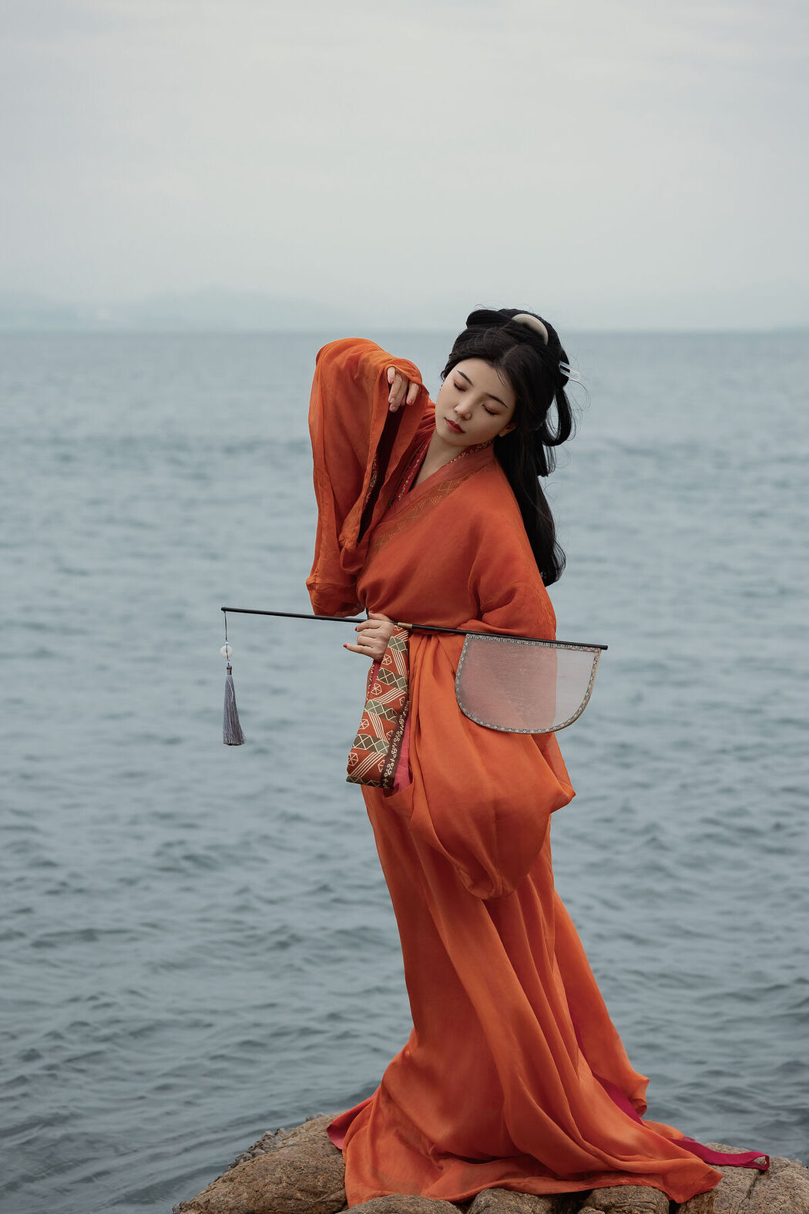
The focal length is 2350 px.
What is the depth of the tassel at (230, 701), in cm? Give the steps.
Endpoints: (227, 666), (242, 744)
Real size ≈ 14.2 cm
Size in pixels = √((242 - 227)² + (744 - 666)²) = 79 px
Depth = focal length · real size / size in pixels = 2350 · 14.2 / 79 = 422.4 cm
